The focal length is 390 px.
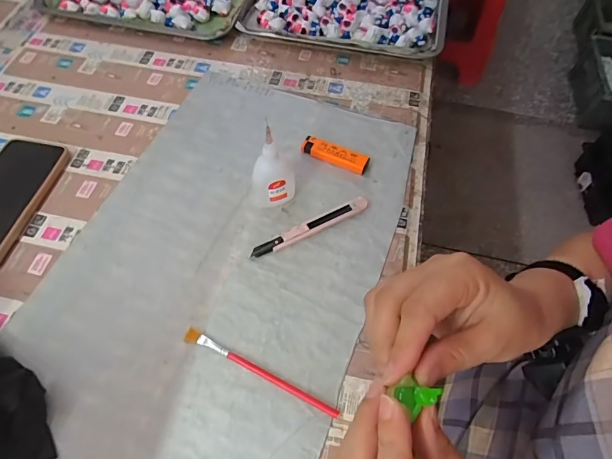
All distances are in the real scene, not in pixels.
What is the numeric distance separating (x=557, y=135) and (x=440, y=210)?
2.061ft

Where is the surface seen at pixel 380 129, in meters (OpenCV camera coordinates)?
(0.093, -0.125, 0.491)

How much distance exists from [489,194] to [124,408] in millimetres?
1289

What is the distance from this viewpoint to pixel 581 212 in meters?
1.319

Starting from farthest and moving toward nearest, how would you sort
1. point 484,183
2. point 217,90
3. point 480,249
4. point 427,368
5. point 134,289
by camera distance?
point 484,183
point 480,249
point 217,90
point 134,289
point 427,368

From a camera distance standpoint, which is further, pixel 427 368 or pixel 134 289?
pixel 134 289

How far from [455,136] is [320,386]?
1.236m

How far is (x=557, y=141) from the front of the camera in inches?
57.15

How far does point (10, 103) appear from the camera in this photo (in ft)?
1.674

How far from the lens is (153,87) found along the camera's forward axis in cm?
52.9

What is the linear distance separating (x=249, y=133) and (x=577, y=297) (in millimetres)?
375

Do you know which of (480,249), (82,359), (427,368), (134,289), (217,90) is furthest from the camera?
(480,249)

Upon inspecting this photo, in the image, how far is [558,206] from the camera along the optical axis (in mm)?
1332

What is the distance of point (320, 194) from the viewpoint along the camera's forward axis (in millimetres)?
441

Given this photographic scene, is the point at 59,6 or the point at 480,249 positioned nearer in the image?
the point at 59,6

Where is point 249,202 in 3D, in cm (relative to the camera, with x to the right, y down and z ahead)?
(-6.2, -3.0, 43.5)

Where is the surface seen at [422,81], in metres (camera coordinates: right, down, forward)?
(0.160, -0.202, 0.535)

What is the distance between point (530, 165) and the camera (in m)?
1.415

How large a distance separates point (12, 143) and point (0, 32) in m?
0.241

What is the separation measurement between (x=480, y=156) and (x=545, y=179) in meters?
0.244

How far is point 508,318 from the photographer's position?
0.212 m

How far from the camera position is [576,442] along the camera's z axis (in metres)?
0.235

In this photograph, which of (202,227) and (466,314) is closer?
(466,314)
